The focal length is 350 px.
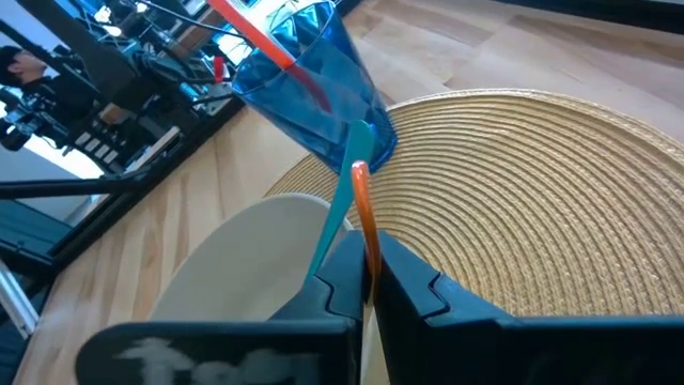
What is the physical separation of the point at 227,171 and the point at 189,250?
111 mm

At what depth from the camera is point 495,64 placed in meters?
0.277

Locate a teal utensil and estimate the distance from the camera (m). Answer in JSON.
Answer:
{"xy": [333, 218], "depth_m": 0.179}

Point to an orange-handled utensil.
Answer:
(363, 209)

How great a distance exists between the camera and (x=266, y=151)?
413 mm

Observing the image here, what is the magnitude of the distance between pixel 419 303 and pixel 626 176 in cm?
17.0

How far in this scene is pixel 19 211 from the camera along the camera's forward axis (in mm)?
3057

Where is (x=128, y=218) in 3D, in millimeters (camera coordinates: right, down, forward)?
(-337, 44, 552)

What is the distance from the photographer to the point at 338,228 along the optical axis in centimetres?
18.1

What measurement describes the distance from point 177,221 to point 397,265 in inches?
16.74

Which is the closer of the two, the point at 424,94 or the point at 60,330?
the point at 424,94

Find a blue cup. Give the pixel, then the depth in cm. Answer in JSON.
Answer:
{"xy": [320, 79], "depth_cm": 21.7}

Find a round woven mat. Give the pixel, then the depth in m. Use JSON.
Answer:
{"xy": [534, 183], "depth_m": 0.198}

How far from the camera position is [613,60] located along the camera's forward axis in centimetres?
21.7

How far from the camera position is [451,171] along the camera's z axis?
0.782ft

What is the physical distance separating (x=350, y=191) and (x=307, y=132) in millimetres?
87

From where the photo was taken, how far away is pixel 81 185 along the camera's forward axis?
53.3 centimetres

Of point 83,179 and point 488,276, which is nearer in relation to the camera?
point 488,276

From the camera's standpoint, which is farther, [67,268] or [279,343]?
[67,268]

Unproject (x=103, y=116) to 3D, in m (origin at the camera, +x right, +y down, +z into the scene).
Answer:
(-0.984, -0.311, 1.434)

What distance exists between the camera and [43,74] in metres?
1.537
